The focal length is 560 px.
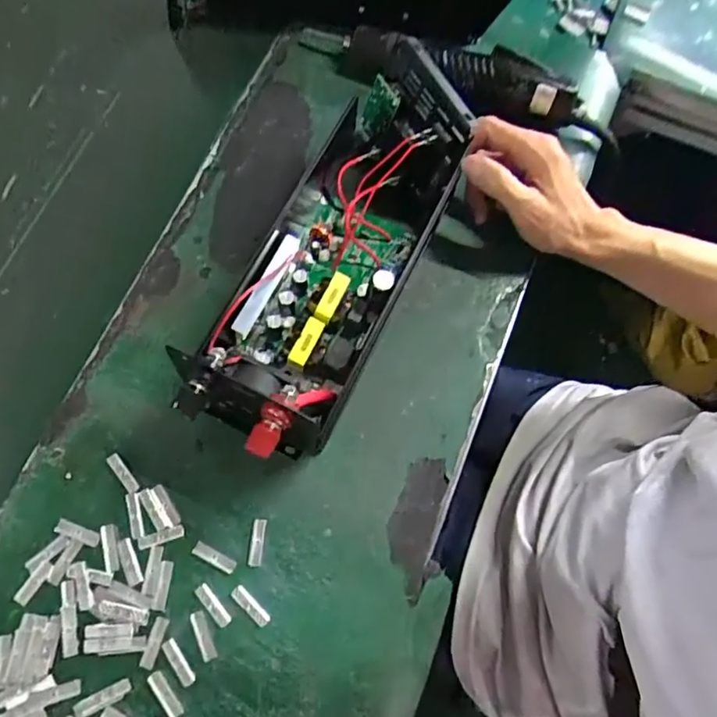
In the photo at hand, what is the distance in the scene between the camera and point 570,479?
470 mm

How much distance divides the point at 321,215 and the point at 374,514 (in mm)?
234

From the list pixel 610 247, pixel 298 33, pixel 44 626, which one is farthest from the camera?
pixel 298 33

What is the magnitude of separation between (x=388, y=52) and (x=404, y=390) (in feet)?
0.92

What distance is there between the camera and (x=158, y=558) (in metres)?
0.38

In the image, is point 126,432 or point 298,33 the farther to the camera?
point 298,33

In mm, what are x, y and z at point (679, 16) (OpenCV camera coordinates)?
(289, -308, 506)

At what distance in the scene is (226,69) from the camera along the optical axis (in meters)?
0.55

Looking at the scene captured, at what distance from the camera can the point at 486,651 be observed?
0.45 m

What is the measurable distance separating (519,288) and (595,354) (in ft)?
2.78

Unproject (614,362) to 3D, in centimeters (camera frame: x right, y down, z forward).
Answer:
(54.9, 0.8, 120.5)

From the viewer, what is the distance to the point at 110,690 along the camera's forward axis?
13.96 inches

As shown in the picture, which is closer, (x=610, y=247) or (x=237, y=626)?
(x=237, y=626)

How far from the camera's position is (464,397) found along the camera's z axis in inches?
16.67

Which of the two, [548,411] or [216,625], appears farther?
[548,411]

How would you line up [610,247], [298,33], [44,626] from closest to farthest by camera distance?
[44,626] < [610,247] < [298,33]

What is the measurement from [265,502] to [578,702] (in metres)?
0.27

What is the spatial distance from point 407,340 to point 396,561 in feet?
0.53

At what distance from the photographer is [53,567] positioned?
0.37 meters

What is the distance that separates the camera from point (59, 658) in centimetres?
35.7

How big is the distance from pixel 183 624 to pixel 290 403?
0.571 feet

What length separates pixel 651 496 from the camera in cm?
37.8

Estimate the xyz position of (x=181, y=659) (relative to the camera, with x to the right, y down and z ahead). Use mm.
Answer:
(-114, 195, 363)
